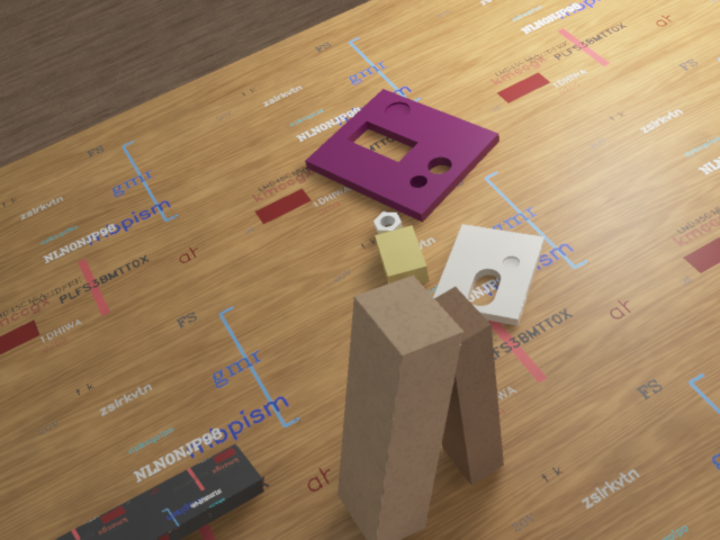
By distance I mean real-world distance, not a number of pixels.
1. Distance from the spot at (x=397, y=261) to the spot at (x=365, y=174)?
14.7 cm
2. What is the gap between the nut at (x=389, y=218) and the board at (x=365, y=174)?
1.2 cm
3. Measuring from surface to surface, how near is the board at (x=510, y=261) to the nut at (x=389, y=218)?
6.2 cm
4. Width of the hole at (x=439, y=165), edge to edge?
2.7 cm
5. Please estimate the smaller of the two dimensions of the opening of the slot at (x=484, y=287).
2.6 cm
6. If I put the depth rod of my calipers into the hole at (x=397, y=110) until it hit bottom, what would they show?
0.3 cm
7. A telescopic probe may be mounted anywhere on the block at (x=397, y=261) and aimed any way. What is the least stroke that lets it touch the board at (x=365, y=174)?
2.7 cm
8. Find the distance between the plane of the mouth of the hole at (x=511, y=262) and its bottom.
0.3 cm
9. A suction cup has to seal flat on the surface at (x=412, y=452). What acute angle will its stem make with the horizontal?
0°
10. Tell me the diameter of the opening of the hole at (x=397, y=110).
3.0 cm
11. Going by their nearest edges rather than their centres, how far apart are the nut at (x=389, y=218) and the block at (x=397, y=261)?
1.1 cm
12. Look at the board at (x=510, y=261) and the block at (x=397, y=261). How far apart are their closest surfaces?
1.3 cm
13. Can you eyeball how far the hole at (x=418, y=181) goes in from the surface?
1.1 cm
